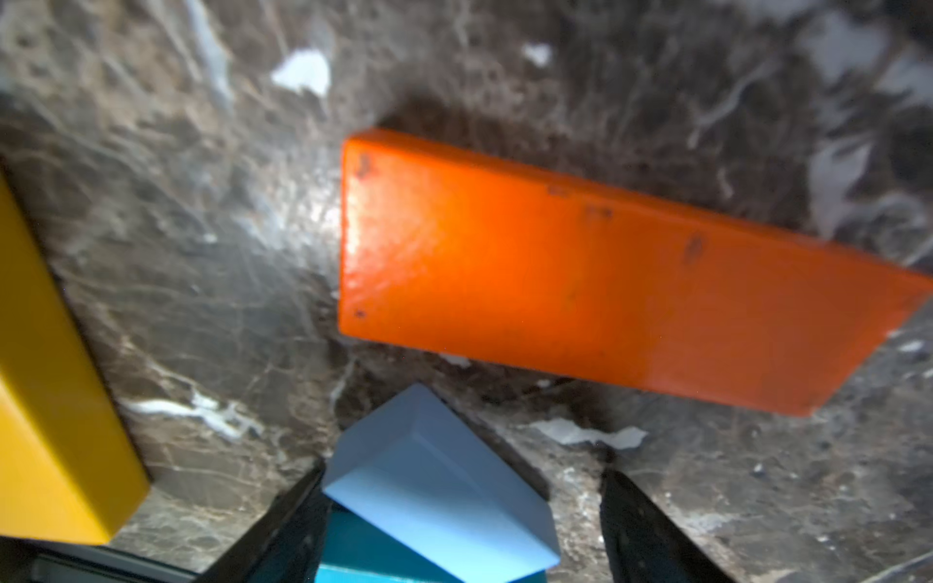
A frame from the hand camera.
Input: Sideways move to line up with the long yellow block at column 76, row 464, please.
(A) right: 8.4 centimeters
(B) left: 8.4 centimeters
Output: (B) left: 8.4 centimeters
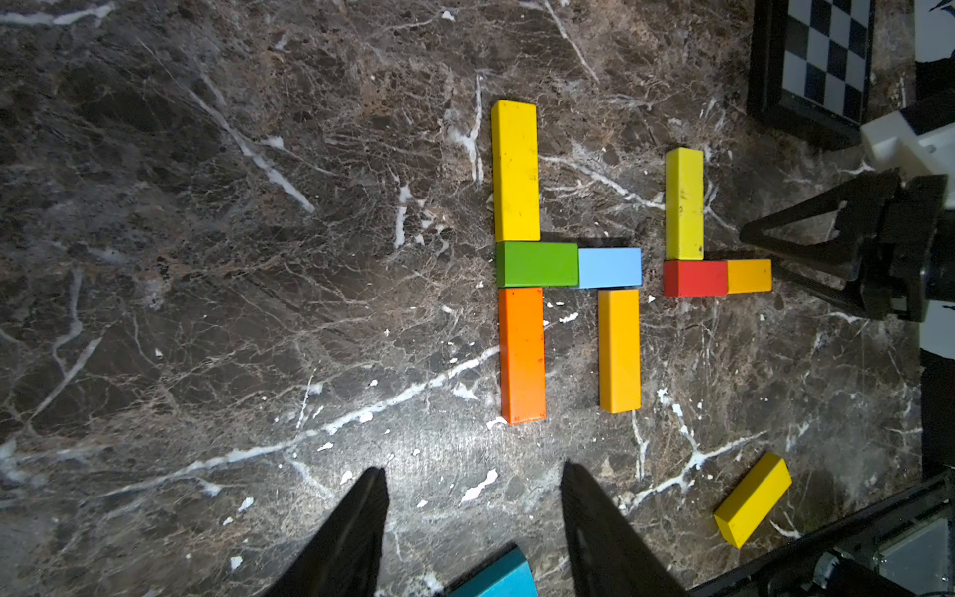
Input: Sideways move to line up with the blue block at column 612, row 268, please.
(A) left: 11.1 centimeters
(B) right: 11.1 centimeters
Output: (B) right: 11.1 centimeters
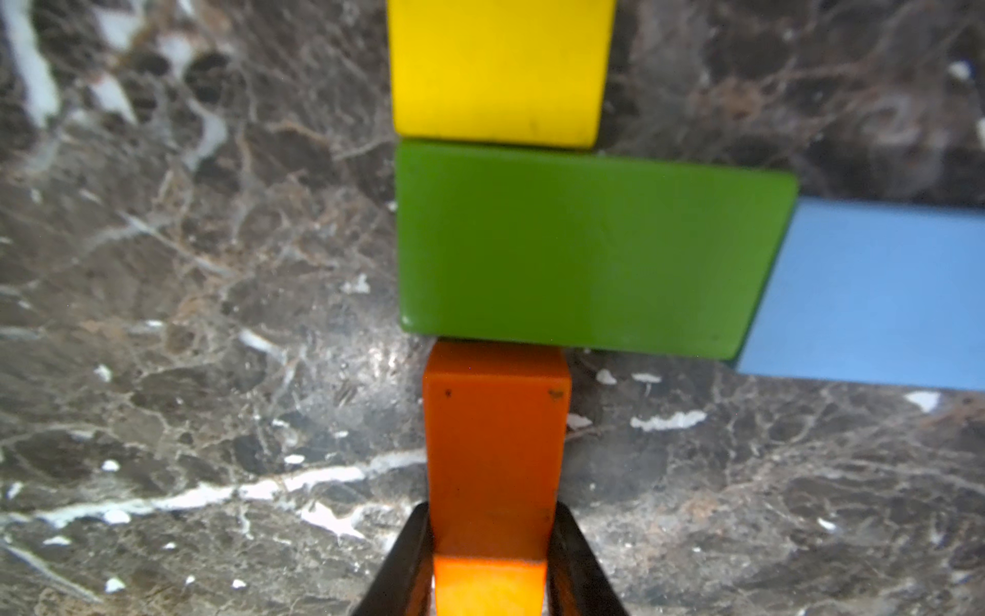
Input: Sideways move to line up with the light blue block at column 870, row 311, please.
(A) left: 6.3 centimeters
(B) right: 6.3 centimeters
Output: (B) right: 6.3 centimeters
